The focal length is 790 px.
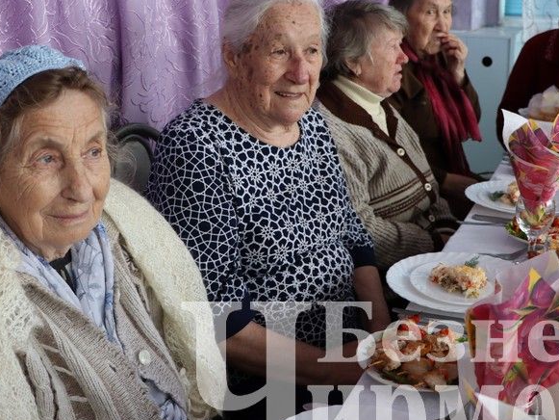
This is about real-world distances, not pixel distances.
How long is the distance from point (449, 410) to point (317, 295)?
2.58ft

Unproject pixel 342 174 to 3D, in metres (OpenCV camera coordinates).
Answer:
(0.17, -0.10, 2.14)

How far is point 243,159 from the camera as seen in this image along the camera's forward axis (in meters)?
1.83

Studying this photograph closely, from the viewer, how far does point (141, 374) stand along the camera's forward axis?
4.53 feet

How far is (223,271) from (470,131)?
1.72 metres

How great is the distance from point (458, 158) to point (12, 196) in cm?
207

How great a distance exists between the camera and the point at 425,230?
2448 mm

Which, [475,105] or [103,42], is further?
[475,105]

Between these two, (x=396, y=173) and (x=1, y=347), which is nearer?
(x=1, y=347)

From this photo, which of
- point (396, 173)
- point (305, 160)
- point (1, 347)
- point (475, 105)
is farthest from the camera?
point (475, 105)

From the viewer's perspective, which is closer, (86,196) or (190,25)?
(86,196)

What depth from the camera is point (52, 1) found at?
68.3 inches

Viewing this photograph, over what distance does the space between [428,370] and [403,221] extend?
4.15 ft

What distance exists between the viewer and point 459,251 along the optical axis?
5.70ft

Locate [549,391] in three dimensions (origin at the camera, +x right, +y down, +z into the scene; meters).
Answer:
(0.28, 0.19, 0.80)

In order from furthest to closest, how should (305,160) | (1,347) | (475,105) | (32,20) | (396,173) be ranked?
(475,105) > (396,173) > (305,160) > (32,20) > (1,347)

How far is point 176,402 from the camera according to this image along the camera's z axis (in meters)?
1.45

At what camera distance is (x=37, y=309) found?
48.8 inches

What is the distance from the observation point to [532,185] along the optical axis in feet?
5.17

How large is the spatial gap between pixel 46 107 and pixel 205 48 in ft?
3.42

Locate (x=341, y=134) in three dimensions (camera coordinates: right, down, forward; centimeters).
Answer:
(18, -22, 229)

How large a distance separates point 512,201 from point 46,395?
129 cm

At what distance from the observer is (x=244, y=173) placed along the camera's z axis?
182 centimetres
